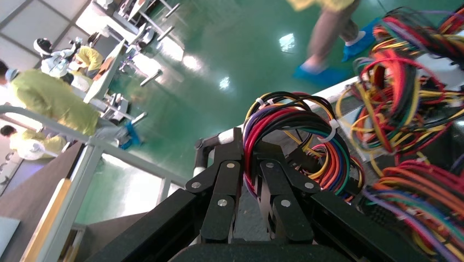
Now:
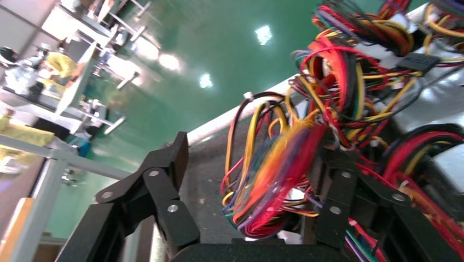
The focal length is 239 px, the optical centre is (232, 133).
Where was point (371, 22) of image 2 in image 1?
[442, 36]
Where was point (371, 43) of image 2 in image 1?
[439, 56]
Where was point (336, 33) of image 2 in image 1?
[400, 44]
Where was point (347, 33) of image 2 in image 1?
[416, 45]
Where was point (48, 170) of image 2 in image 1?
[85, 155]
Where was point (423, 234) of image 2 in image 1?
on the gripper
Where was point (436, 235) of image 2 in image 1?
on the gripper
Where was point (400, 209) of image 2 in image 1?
on the gripper
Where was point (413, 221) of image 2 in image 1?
on the gripper
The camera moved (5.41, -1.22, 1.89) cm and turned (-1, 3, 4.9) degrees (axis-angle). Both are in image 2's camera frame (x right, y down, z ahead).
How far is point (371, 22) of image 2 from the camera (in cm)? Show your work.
Match in image 1: (442, 36)
Lens distortion: small
Corrected for the turn = (442, 36) rotated by (1, -3, -4.9) degrees = (414, 19)
Parallax in x = 414 − 371 = 43 px
Pixels from centre = 414 − 232 = 182 px
Depth = (focal length × move right − pixels from centre × move ahead) / parallax = (239 × 5.41 − 182 × 1.89) / 43 = (1292.99 − 343.98) / 43 = 949.01 / 43 = 22.1 cm
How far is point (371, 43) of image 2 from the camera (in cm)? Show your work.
Match in image 1: (439, 56)
Lens distortion: small
Corrected for the turn = (439, 56) rotated by (1, -3, -4.9) degrees = (412, 38)
Parallax in x = 412 − 371 = 41 px
Pixels from centre = 412 − 232 = 180 px
Depth = (focal length × move right − pixels from centre × move ahead) / parallax = (239 × 5.41 − 180 × 1.89) / 41 = (1292.99 − 340.2) / 41 = 952.79 / 41 = 23.2 cm
